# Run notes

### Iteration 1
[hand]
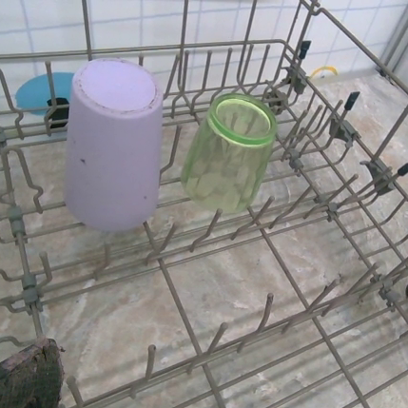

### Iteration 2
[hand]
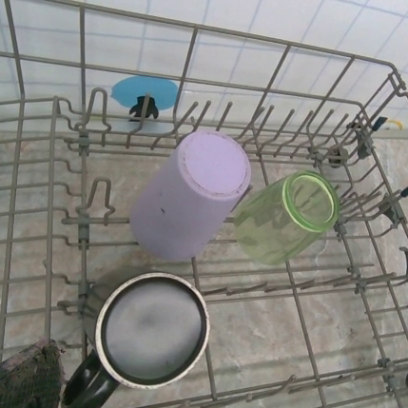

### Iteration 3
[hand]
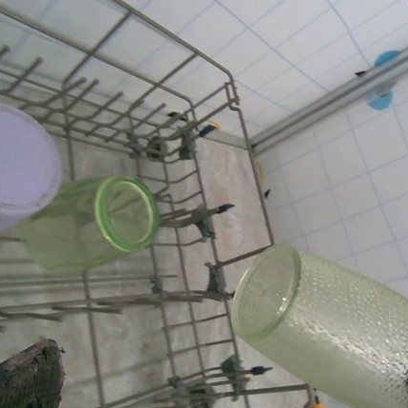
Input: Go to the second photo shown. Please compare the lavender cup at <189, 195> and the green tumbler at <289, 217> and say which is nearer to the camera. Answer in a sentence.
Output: Out of the lavender cup at <189, 195> and the green tumbler at <289, 217>, closest to the camera is the lavender cup.
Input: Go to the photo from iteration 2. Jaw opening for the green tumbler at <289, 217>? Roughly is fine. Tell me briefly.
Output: The width of the green tumbler at <289, 217> is 7 cm.
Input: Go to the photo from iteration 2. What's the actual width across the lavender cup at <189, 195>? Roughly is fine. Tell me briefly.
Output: The width of the lavender cup at <189, 195> is 7 cm.
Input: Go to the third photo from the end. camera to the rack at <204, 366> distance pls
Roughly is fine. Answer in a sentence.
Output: The distance from the camera to the rack at <204, 366> is 29 cm.
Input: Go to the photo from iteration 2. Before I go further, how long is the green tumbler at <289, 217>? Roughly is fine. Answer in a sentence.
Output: A ruler laid along the green tumbler at <289, 217> would read about 11 cm.
